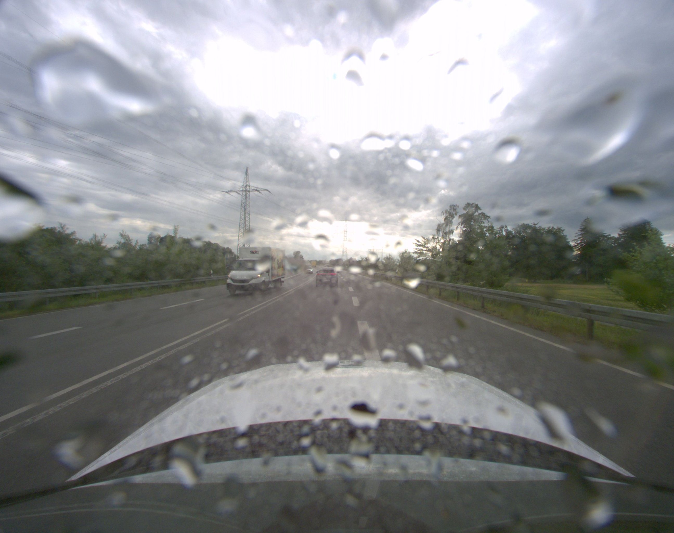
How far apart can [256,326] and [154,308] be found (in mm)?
6206

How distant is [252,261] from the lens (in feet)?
57.5

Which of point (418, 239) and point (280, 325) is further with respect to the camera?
point (418, 239)

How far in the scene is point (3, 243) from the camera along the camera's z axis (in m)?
11.6

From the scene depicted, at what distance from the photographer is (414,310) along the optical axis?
28.6ft

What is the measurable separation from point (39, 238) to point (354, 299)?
17.4 m

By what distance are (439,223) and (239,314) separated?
54.6 m

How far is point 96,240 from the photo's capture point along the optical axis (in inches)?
720

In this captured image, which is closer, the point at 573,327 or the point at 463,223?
the point at 573,327

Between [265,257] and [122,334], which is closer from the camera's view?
[122,334]

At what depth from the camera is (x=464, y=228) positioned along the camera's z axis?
54046 millimetres

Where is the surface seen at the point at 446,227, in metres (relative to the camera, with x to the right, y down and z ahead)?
(22.90, -8.16, 54.90)

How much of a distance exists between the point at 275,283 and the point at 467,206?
50596mm

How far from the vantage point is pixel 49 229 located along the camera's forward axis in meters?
13.5

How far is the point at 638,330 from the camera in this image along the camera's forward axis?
467 cm

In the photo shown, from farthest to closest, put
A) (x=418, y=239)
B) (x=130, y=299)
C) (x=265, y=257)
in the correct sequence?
(x=418, y=239) > (x=265, y=257) > (x=130, y=299)

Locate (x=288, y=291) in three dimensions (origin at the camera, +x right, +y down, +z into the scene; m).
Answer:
(-3.38, 1.68, 15.99)

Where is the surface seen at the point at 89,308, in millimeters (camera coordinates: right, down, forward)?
(-10480, 1773, 10480)

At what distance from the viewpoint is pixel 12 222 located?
12.6 m

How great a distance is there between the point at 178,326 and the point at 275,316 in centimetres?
256

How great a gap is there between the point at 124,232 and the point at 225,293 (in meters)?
14.3

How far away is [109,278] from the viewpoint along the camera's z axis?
1742 cm

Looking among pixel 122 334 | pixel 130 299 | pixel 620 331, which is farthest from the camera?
pixel 130 299
